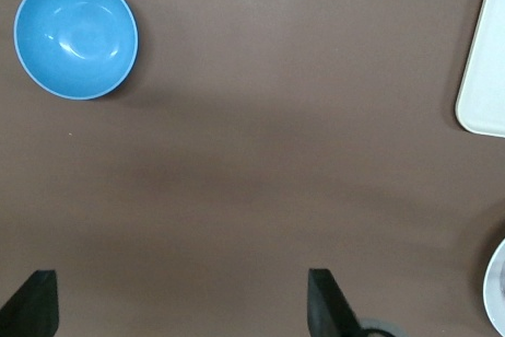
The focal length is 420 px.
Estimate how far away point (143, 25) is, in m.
0.505
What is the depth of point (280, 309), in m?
0.582
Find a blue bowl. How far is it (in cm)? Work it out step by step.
Position in the image: (74, 30)
Endpoints: (14, 36), (137, 36)
Size in the image = 137 - 14 = 123 px
Real size: about 13.2 cm
Distance from the camera = focal length * real size / size in the image = 420 * 13.2 / 123 = 45.1 cm
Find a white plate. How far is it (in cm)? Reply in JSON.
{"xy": [495, 306], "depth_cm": 55.4}
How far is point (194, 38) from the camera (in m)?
0.508
